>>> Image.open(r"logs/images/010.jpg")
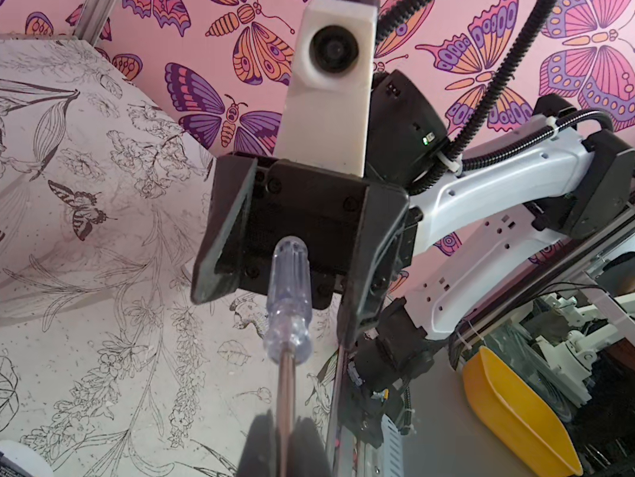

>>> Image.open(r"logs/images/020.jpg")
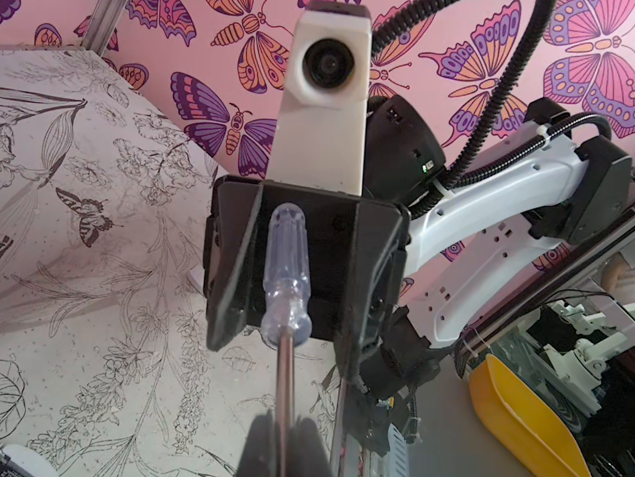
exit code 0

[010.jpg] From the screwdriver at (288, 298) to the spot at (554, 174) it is 338 mm.
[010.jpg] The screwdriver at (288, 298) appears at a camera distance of 137 mm.
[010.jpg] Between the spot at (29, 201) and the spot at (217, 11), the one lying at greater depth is the spot at (217, 11).
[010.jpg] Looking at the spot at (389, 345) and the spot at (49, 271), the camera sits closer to the spot at (49, 271).
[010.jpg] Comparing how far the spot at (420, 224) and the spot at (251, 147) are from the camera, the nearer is the spot at (420, 224).
